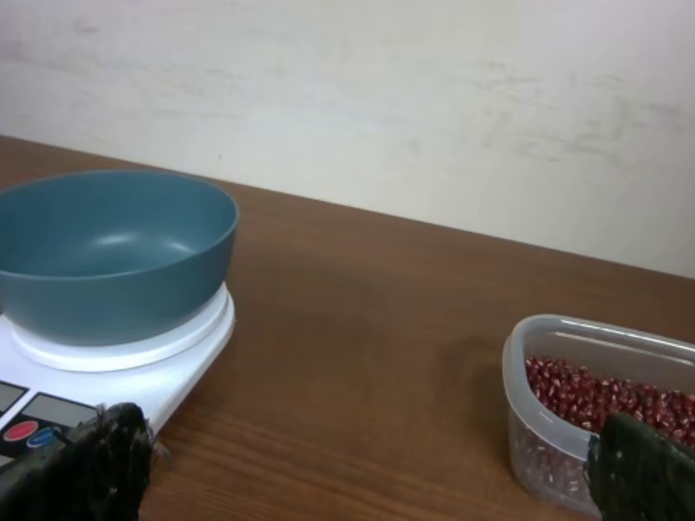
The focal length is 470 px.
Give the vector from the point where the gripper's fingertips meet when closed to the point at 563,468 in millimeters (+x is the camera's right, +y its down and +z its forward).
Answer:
(114, 80, 157)

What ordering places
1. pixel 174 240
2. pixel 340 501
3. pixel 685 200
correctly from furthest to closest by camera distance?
pixel 685 200
pixel 174 240
pixel 340 501

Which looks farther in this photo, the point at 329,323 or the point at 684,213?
the point at 684,213

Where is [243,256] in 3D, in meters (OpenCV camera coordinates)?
(-0.108, -0.004, 0.504)

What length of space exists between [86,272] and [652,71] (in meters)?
0.585

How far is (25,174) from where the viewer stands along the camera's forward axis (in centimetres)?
63.2

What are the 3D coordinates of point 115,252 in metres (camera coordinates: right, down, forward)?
(-0.189, -0.006, 0.395)

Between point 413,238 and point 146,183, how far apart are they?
1.032ft

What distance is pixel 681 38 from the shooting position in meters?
0.466

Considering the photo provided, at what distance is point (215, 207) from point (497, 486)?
0.923 feet

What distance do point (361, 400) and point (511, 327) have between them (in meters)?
0.181

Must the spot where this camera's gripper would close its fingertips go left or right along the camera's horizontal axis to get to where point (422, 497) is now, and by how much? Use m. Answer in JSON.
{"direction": "right", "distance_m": 0.039}

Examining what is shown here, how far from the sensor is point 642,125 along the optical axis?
51.1cm

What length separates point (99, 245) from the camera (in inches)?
15.43

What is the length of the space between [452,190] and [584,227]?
0.175m

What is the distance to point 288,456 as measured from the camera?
0.293m

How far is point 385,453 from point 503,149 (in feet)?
1.332

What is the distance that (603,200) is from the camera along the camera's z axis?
1.835 feet

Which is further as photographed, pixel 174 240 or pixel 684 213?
pixel 684 213

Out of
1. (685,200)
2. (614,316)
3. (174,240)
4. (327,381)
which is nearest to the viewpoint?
(327,381)

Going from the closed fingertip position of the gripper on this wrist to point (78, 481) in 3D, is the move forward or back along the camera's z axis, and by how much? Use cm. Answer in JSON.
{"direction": "back", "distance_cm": 1.8}

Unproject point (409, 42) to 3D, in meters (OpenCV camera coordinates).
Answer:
(0.072, -0.253, 0.539)

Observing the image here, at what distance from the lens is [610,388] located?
304 mm

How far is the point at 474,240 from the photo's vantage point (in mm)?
596

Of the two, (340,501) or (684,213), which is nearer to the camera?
(340,501)

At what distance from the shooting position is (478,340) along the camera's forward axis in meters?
0.415

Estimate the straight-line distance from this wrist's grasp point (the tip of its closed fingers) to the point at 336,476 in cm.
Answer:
21.2
